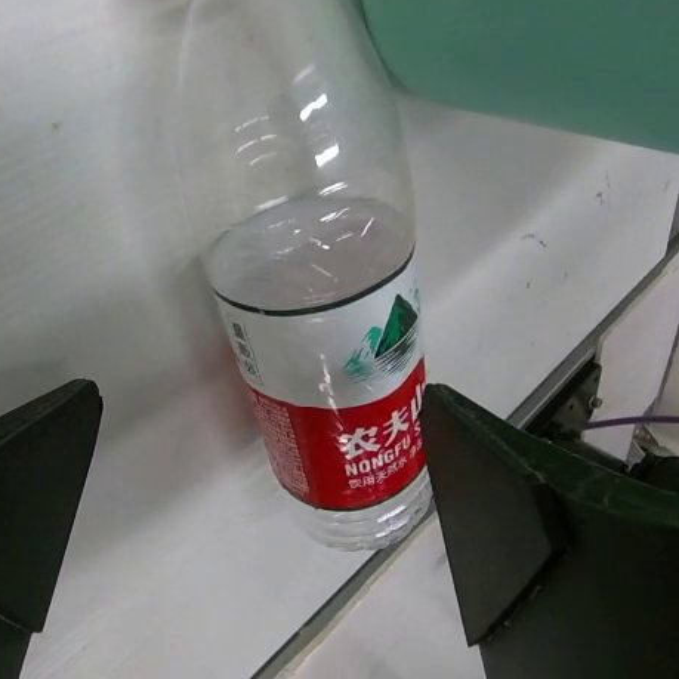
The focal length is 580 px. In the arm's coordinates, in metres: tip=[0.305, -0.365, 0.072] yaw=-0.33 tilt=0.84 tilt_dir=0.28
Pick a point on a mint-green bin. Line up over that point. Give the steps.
Mint-green bin: at (638, 56)
Going straight down, the gripper lands at: (148, 329)
Error right in the image ≈ 0.080 m
Error up in the image ≈ 0.078 m
Image right, in the arm's axes = (cos(yaw), sin(yaw)) = (cos(-0.33), sin(-0.33)) = (0.946, -0.324)
Image up, in the arm's axes = (-sin(yaw), cos(yaw)) = (0.324, 0.946)
Move = error right * image right + error up * image up = 0.080 * (0.946, -0.324) + 0.078 * (0.324, 0.946) = (0.101, 0.048) m
Target = tip + move = (0.305, -0.365) + (0.101, 0.048) = (0.406, -0.317) m
Length of the move = sqrt(0.101^2 + 0.048^2) = 0.112 m
Lined up before moving (within 0.02 m)? 0.112 >= 0.02, so no
